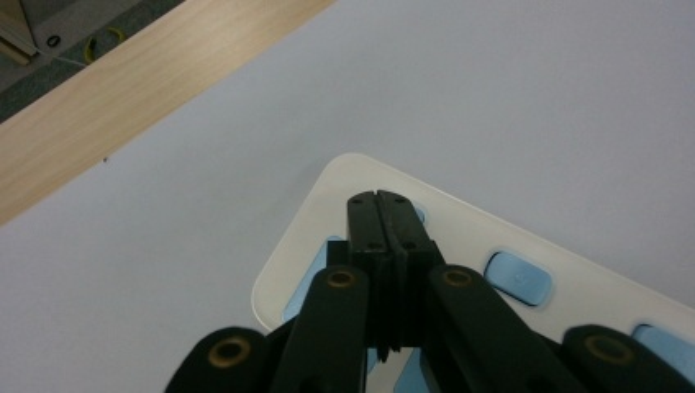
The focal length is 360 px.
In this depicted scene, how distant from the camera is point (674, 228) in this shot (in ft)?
0.438

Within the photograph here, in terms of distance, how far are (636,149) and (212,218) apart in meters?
0.188

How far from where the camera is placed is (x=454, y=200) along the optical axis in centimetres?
12.2

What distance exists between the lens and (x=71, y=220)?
0.186 meters

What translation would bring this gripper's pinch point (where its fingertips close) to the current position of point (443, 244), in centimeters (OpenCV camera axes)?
(2.2, 1.0, 0.5)

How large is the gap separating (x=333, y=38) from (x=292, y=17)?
6.0cm

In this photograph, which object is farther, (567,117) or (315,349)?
(567,117)

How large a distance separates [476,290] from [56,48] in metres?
1.714

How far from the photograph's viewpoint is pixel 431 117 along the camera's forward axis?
167 mm

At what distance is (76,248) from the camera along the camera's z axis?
7.07 inches

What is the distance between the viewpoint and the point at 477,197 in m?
0.151

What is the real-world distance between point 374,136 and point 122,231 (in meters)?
0.135

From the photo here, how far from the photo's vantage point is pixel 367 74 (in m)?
0.181

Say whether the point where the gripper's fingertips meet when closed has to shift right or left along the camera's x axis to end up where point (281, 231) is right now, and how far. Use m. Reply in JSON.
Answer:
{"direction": "left", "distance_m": 0.040}

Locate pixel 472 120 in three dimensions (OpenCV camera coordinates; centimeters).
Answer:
(5.8, -3.5, 16.2)

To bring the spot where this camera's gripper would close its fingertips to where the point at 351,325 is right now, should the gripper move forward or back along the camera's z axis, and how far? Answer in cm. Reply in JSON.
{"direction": "back", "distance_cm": 5.3}

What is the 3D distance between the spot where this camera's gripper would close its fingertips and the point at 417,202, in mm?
19

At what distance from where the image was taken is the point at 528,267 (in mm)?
109

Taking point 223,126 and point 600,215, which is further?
point 223,126

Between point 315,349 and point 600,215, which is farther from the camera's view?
point 600,215

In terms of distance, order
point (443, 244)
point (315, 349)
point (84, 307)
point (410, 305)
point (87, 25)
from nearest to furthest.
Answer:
point (315, 349) → point (410, 305) → point (443, 244) → point (84, 307) → point (87, 25)

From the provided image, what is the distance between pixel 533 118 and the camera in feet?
0.516

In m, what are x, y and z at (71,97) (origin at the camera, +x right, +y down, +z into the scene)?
(-0.193, -0.069, 0.247)

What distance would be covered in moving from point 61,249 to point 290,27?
0.603ft

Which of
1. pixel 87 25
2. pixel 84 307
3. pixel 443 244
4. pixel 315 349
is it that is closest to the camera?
pixel 315 349

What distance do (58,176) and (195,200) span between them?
12.2 centimetres

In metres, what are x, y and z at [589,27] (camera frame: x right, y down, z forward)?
(0.116, -0.080, 0.167)
